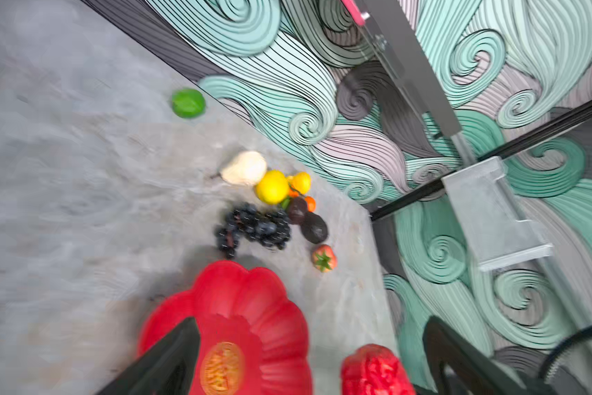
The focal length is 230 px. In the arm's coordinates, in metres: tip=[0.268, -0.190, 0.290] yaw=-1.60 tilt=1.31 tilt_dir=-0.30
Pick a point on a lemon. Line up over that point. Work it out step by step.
Lemon: pixel (273, 185)
Where the gripper would land: (115, 378)
Offset right in the image ≈ 0.132 m
Offset up in the image ≈ 0.319 m
Image right, in the arm's axes = (cos(yaw), sin(yaw)) = (cos(-1.60), sin(-1.60)) = (-0.029, -1.000)
Image up, in the arm's axes = (-sin(yaw), cos(yaw)) = (1.000, -0.029)
Move = offset right × image right + offset up × image up = 0.132 × (-0.029, -1.000) + 0.319 × (1.000, -0.029) = (0.315, -0.141) m
New position = tip + move = (0.268, -0.190) + (0.315, -0.141) = (0.583, -0.331) m
Distance to move = √(0.315² + (-0.141)²) = 0.345 m
Lined up before the move (within 0.02 m)? 0.345 ≥ 0.02, so no
